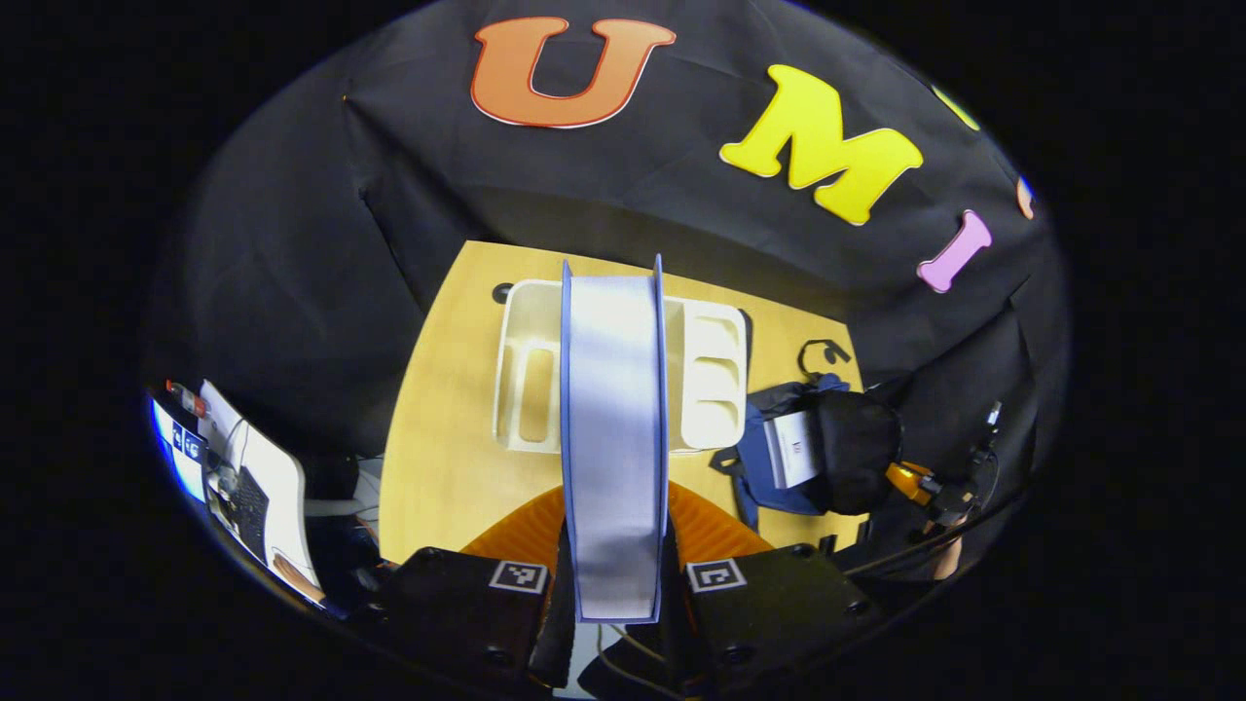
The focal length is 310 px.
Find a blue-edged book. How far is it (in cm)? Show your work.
Position in the image: (613, 428)
Endpoints: (561, 442), (668, 440)
Apparent size = sqrt((668 - 561)**2 + (442 - 440)**2) = 107 px
Physical size ~ 3.7 cm
Distance from the camera = focal length * physical size / apparent size = 310 * 3.7 / 107 = 10.7 cm
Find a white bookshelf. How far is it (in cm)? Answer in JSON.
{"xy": [531, 380], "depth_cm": 51.2}
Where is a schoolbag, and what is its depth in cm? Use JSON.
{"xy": [779, 458], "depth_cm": 52.8}
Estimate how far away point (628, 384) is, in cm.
10.8
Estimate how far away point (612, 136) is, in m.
0.39
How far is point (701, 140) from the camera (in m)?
0.38
